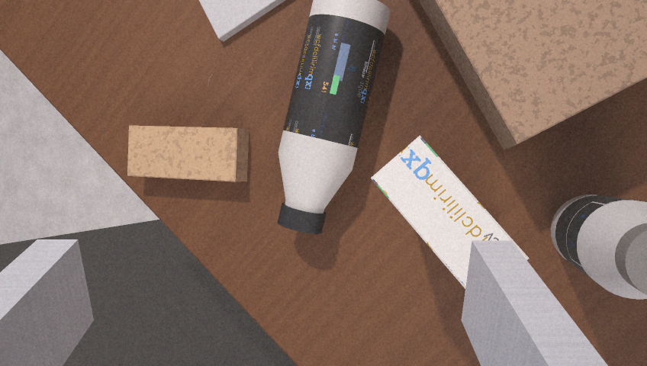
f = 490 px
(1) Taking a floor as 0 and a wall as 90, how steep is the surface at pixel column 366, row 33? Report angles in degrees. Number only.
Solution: 45
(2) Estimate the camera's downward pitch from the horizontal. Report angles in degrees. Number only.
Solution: 75
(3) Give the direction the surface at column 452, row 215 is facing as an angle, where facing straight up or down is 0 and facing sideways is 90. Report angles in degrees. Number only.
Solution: 0
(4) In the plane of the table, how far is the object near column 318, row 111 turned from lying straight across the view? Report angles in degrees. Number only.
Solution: 76
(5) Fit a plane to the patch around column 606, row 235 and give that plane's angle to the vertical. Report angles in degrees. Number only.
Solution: 24
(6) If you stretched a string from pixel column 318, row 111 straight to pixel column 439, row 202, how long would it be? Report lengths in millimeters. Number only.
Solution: 114
